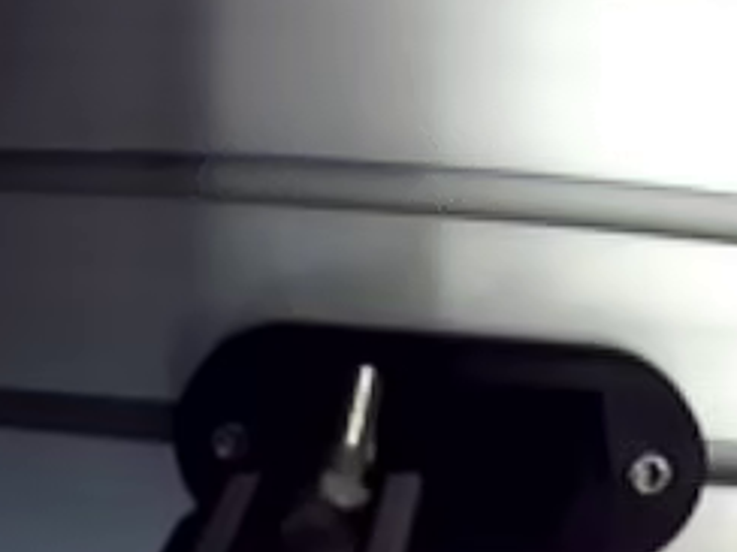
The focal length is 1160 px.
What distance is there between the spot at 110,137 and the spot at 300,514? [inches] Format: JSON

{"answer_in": 3.6}

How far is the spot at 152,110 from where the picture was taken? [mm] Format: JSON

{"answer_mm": 224}

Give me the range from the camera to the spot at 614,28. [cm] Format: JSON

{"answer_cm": 21.4}

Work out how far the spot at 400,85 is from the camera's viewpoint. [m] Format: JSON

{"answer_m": 0.219}

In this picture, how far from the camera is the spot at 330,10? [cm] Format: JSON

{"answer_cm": 21.8}

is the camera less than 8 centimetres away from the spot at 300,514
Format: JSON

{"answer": false}

